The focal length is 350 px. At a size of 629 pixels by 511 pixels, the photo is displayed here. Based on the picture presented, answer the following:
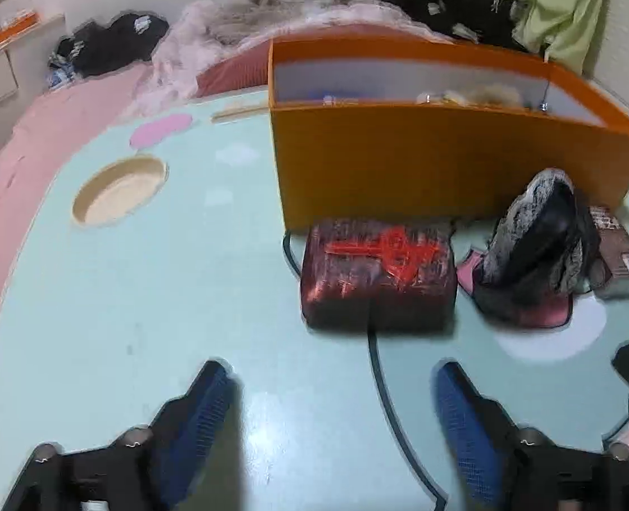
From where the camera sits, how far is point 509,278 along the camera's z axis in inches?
5.23

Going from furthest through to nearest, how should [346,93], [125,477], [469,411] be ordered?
[346,93], [469,411], [125,477]

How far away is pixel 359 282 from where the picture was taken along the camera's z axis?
0.433 feet

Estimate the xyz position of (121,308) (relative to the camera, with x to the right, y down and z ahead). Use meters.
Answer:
(-0.104, 0.027, 0.164)

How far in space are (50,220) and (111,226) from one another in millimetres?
74

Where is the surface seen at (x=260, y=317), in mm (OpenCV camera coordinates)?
(-25, 28, 158)

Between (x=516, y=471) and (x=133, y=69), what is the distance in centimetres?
133.5

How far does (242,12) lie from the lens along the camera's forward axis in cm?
94.7

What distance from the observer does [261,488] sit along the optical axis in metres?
0.11

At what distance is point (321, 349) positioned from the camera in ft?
0.48

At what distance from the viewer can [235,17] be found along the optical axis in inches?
36.72

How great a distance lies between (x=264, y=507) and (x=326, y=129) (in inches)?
6.12

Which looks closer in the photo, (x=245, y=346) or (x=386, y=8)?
(x=245, y=346)

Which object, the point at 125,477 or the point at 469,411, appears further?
the point at 469,411

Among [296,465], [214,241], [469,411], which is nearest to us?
[469,411]

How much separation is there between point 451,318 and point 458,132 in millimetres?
88

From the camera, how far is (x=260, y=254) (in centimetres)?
18.2

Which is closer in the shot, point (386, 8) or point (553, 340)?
point (553, 340)

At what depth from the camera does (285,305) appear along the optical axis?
0.16m

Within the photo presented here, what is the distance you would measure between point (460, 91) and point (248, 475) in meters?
0.28

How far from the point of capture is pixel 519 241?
0.12 meters

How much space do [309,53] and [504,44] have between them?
116.5cm

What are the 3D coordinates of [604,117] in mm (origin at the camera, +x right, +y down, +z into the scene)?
(211, -107, 174)
